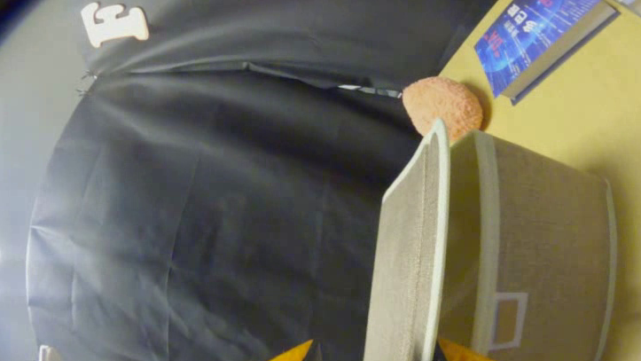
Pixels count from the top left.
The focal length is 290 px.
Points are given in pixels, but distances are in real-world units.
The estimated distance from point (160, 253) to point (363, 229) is 55 cm.
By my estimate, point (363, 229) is 70 cm from the camera.
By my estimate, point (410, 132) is 81 cm from the camera.
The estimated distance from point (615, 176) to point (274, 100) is 83 cm.
